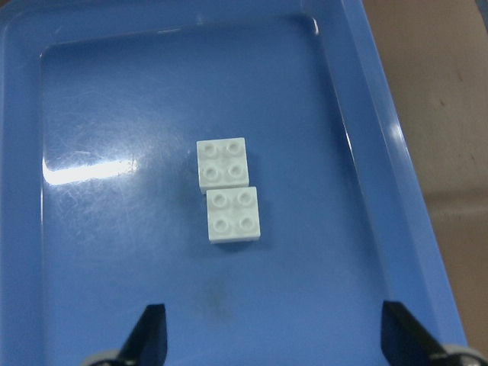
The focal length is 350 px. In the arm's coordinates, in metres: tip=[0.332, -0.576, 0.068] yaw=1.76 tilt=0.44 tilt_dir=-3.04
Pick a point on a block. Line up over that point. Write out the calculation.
Block: at (232, 213)
Where the gripper would land: (261, 308)
Error right in the picture ≈ -0.018 m
Error up in the picture ≈ 0.057 m
Picture right, in the arm's axes = (cos(yaw), sin(yaw)) = (cos(1.76), sin(1.76)) = (-0.188, 0.982)
Picture up, in the arm's axes = (-sin(yaw), cos(yaw)) = (-0.982, -0.188)
Move = error right × picture right + error up × picture up = -0.018 × (-0.188, 0.982) + 0.057 × (-0.982, -0.188) = (-0.053, -0.028) m
New position = tip + move = (0.332, -0.576) + (-0.053, -0.028) = (0.279, -0.604) m
Length of the move = √((-0.053)² + (-0.028)²) = 0.060 m
Lined up before the move (within 0.02 m)? 0.060 ≥ 0.02, so no
